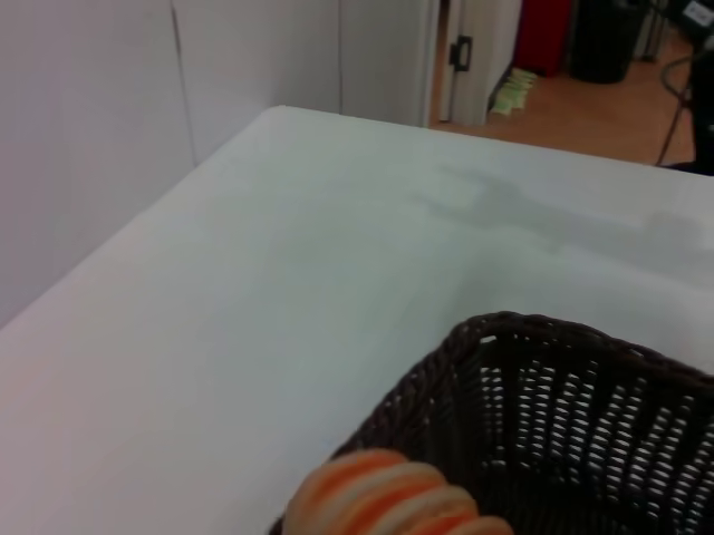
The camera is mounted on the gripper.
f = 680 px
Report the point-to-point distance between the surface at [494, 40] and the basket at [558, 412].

2.024 m.

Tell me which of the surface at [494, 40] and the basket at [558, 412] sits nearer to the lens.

The basket at [558, 412].

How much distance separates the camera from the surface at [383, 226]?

0.716 m.

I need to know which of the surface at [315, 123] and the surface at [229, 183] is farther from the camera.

The surface at [315, 123].

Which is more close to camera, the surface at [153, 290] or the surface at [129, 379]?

The surface at [129, 379].

